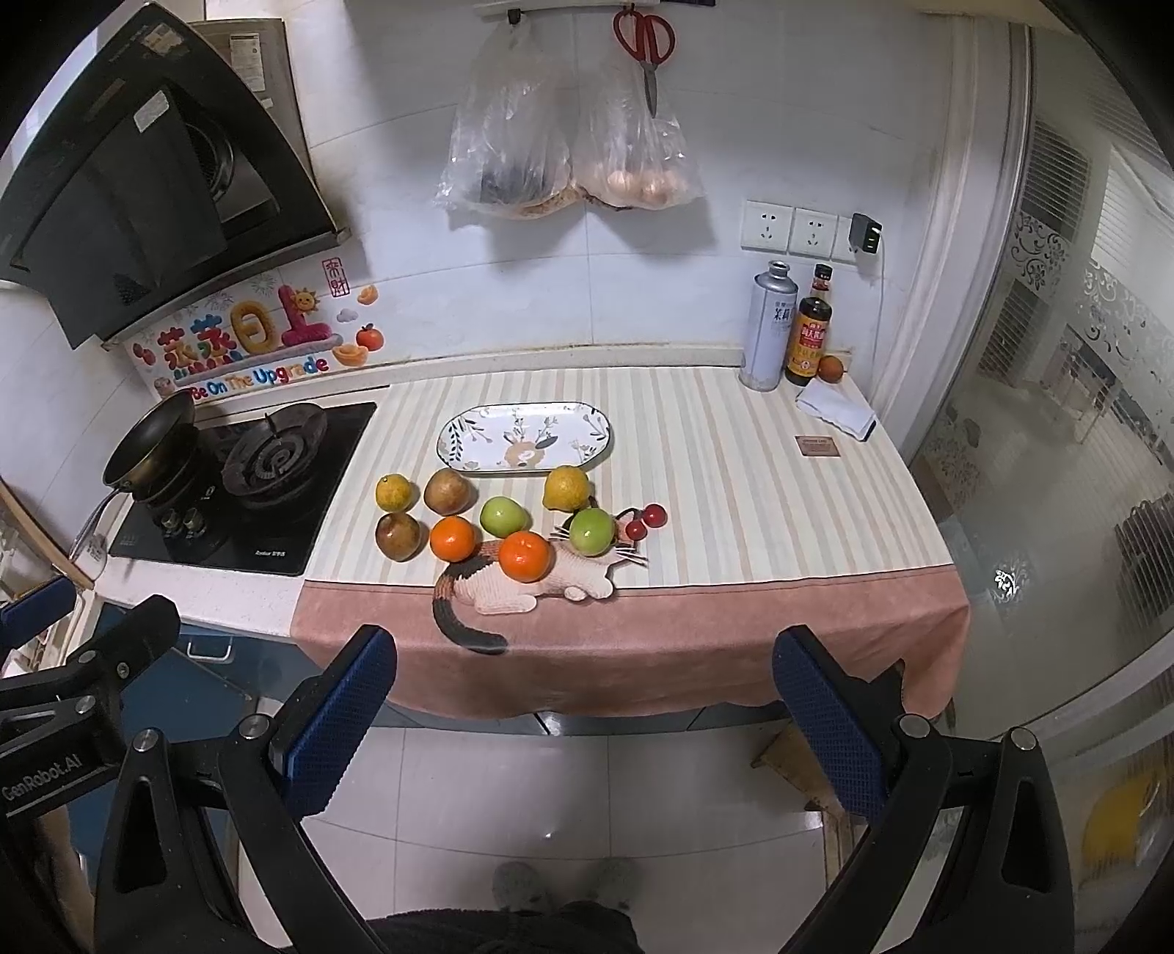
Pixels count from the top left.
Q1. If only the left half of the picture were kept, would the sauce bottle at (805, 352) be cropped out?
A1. yes

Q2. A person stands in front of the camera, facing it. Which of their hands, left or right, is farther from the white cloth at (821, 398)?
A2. right

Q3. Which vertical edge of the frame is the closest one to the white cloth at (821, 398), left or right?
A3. right

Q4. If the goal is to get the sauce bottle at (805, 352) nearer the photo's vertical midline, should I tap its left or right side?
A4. right

